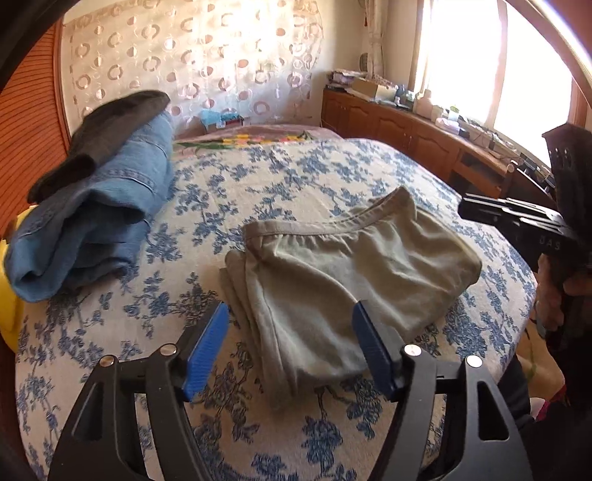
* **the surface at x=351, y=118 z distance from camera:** 67 in
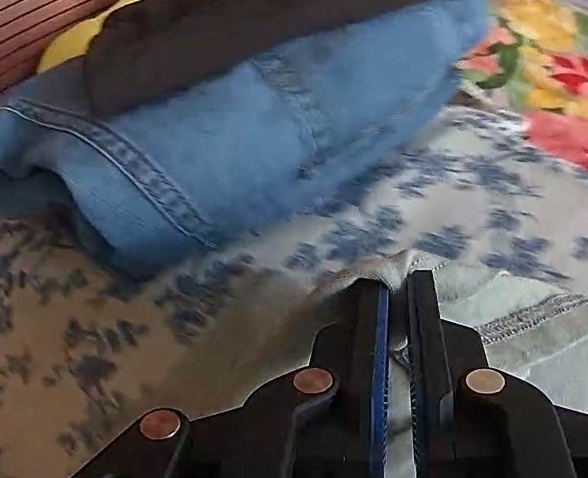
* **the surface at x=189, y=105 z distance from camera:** 8 in
